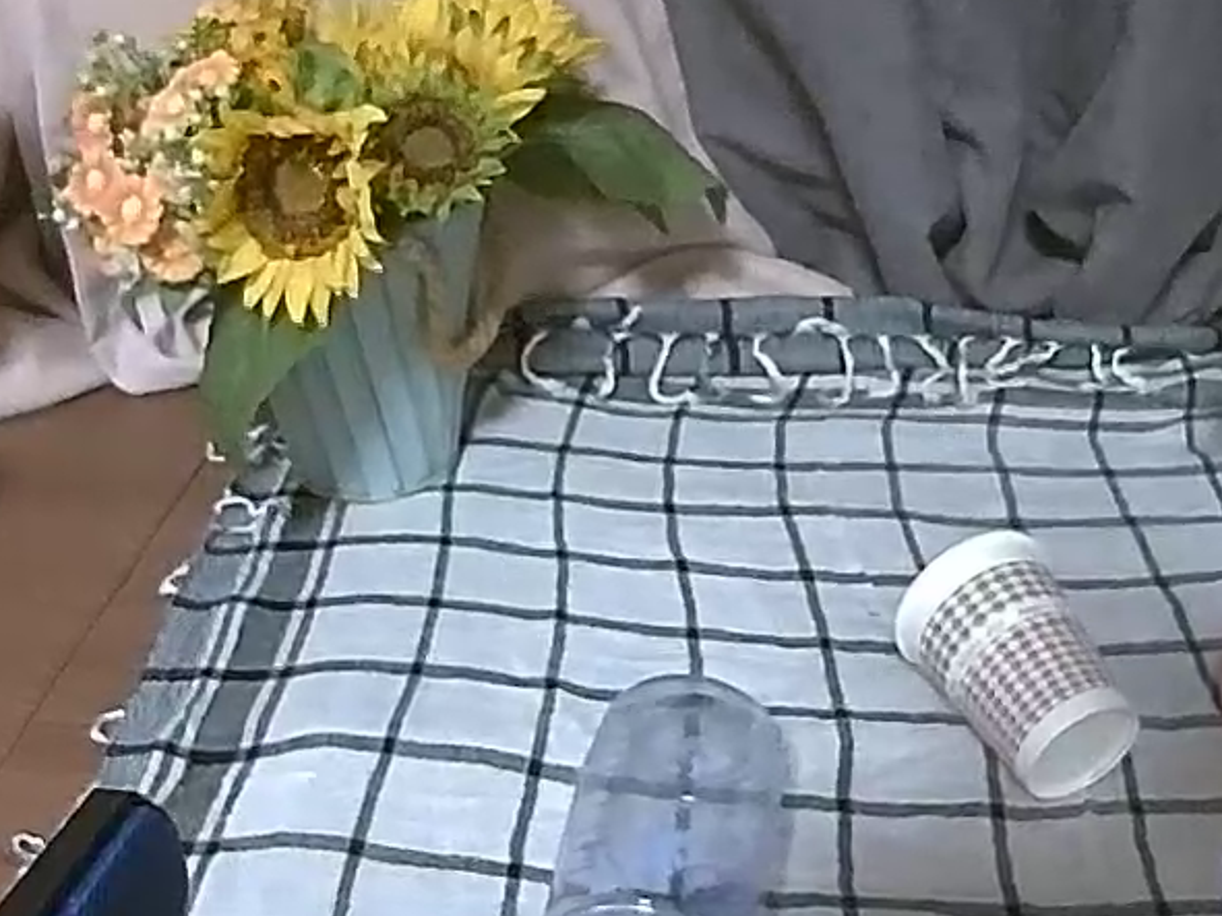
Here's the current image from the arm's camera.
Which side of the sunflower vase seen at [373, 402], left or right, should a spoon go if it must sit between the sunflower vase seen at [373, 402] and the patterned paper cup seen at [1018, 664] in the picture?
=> right
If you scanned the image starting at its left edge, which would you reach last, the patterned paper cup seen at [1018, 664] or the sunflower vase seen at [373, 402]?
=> the patterned paper cup
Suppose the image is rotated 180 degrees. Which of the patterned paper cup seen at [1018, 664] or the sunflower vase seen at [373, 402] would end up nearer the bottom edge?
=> the sunflower vase
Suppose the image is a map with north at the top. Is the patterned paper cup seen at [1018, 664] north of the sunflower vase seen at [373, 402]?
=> no
